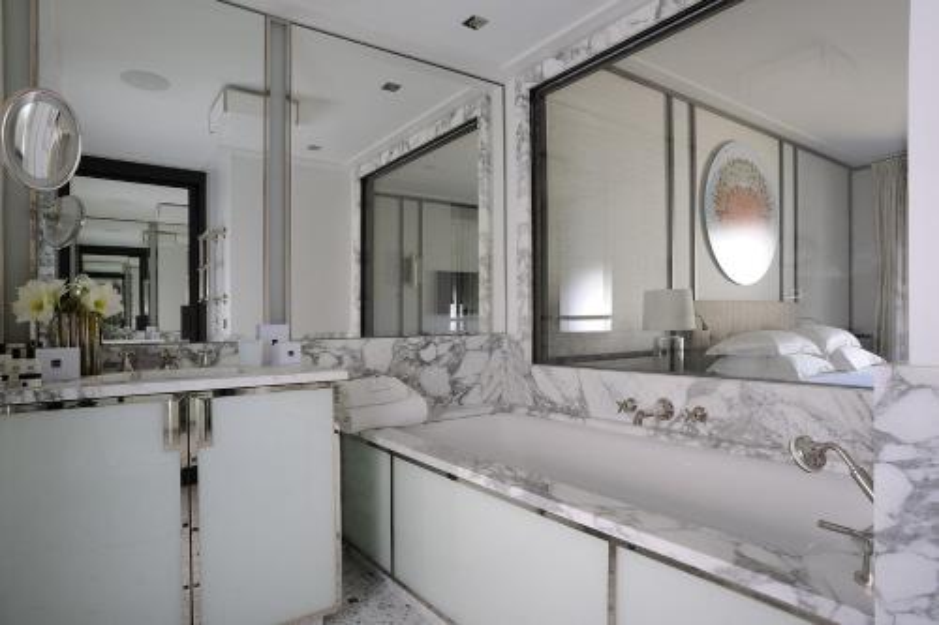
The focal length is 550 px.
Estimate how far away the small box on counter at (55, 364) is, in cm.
171.8
